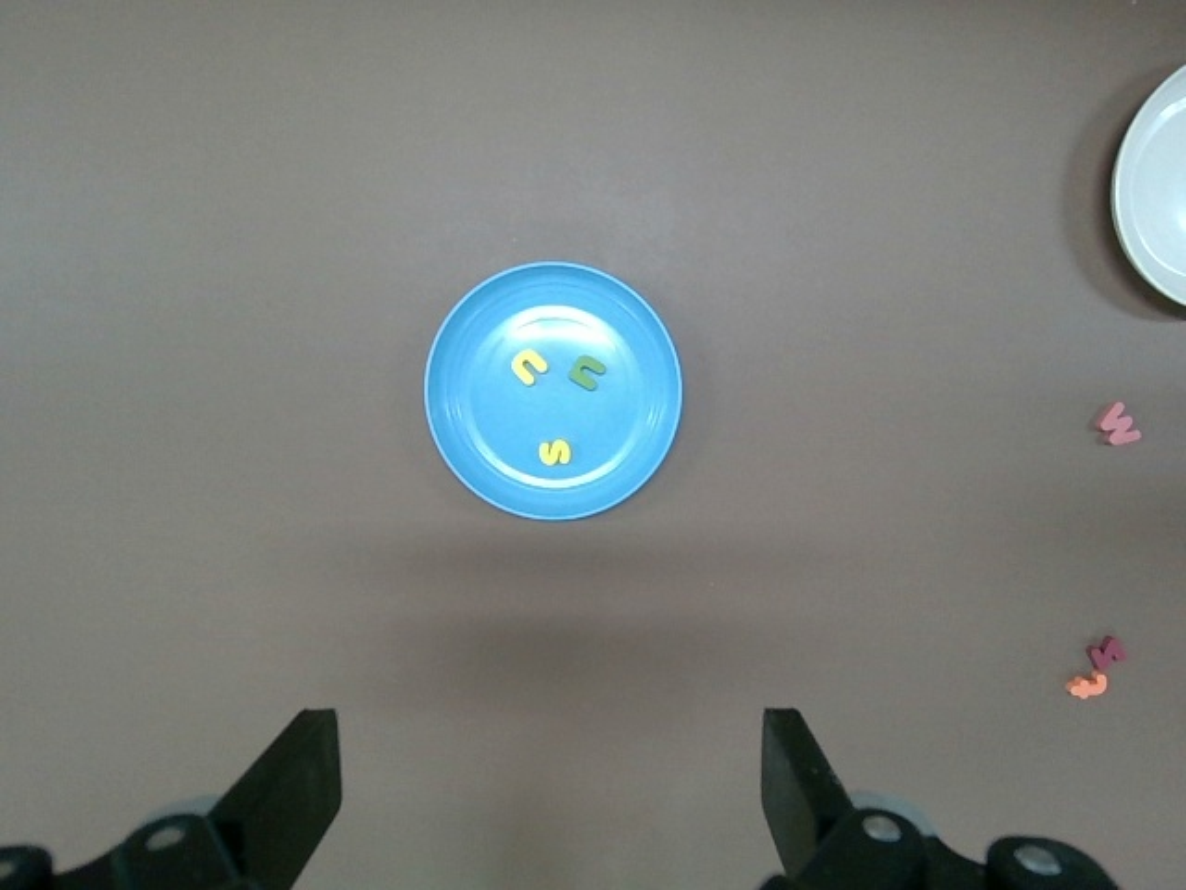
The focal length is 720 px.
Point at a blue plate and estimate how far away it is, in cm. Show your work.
Location: (553, 388)
Endpoints: (425, 392), (681, 392)
Apparent size = 681 − 425 = 256 px
True size ≈ 19.6 cm
Depth = focal length × true size ÷ apparent size = 720 × 19.6 ÷ 256 = 55.1 cm
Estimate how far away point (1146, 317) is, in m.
0.570
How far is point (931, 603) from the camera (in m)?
0.595
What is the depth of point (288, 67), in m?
0.542
